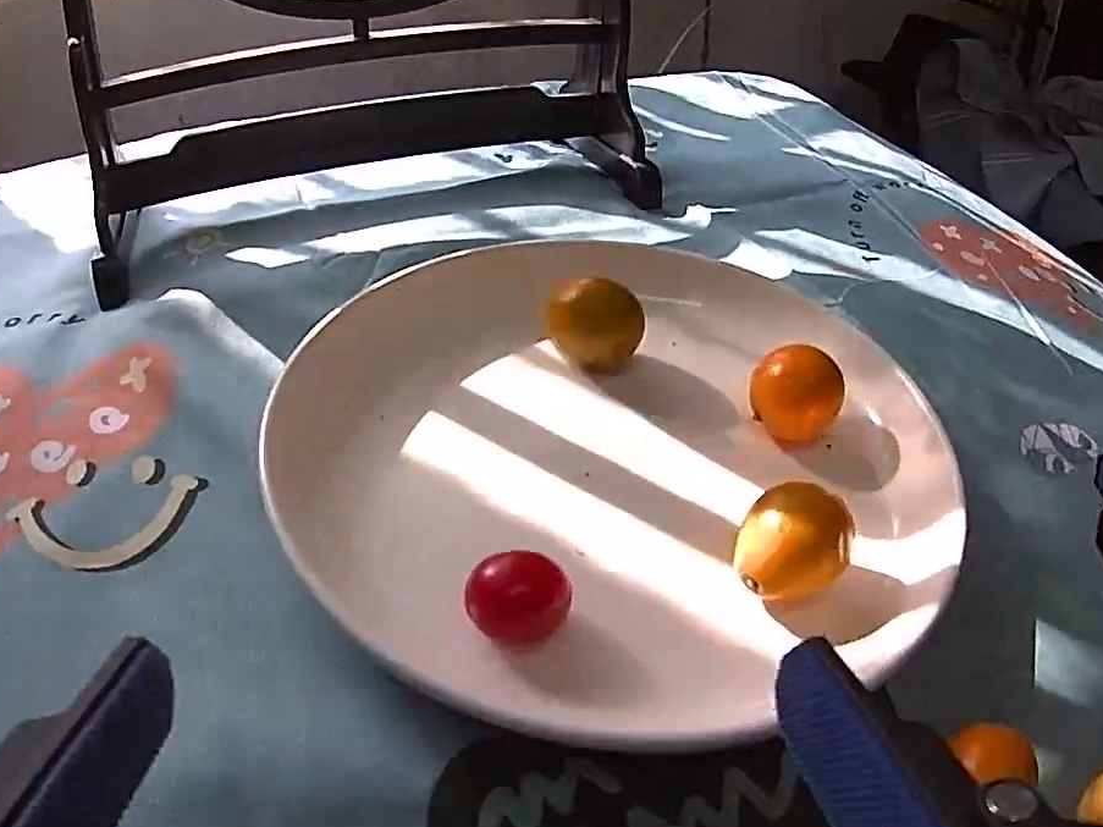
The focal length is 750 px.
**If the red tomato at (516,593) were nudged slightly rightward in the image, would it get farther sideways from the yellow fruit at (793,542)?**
No.

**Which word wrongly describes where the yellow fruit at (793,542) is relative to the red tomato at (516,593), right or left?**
Left.

